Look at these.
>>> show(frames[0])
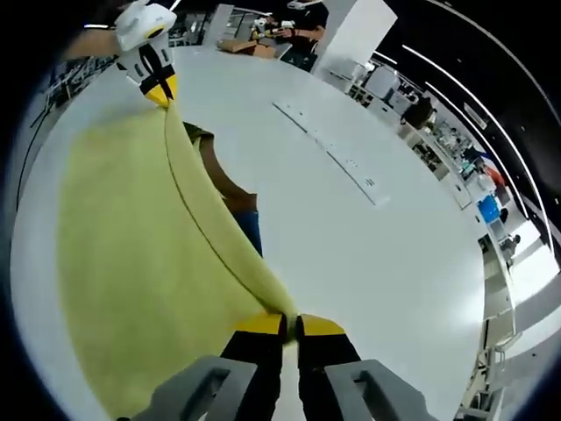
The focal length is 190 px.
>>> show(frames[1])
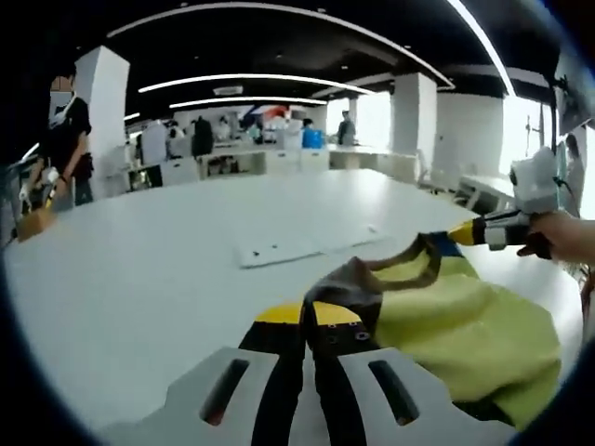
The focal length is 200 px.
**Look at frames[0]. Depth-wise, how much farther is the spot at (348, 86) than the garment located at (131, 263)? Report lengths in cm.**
181.0 centimeters

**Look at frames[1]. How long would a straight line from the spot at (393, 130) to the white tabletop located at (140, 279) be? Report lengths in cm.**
449.2 centimeters

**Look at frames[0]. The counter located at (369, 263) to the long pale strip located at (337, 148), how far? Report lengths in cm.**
21.6 centimeters

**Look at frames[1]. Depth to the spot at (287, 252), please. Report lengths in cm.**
31.0 centimeters

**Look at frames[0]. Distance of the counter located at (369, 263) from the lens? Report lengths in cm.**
18.8 centimeters

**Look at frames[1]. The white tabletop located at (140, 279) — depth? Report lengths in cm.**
21.3 centimeters

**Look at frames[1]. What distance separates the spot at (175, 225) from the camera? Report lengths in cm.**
37.9 centimeters

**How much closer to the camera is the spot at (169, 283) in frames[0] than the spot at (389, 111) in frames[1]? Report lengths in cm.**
389.1 centimeters

